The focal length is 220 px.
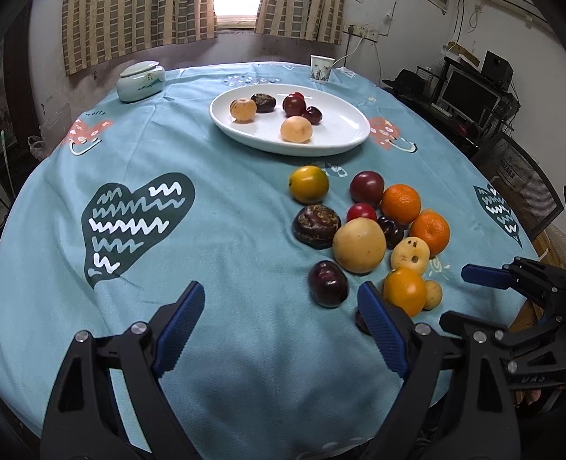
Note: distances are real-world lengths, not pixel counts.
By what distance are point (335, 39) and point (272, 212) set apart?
118.7cm

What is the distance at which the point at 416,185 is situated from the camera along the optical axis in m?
0.281

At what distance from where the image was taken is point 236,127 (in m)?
0.303

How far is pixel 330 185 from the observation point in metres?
0.252

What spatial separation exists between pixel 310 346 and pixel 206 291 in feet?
0.282

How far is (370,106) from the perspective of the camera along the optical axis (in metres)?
0.449

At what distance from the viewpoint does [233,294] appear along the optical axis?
0.160 m

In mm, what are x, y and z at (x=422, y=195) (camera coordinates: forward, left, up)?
(269, -198, 48)

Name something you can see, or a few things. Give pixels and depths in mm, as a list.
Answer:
- light-blue patterned tablecloth [226,217]: 204 mm

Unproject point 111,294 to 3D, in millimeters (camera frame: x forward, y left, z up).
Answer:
(140, 143, -55)

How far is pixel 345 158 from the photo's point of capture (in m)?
0.295

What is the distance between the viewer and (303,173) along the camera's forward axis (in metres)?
0.210

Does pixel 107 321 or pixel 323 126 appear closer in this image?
pixel 107 321

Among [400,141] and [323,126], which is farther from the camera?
[400,141]

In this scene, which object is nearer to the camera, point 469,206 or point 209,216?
point 209,216

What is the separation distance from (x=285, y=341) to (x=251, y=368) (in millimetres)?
31

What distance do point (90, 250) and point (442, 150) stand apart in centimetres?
60.2

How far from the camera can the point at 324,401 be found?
0.110 meters
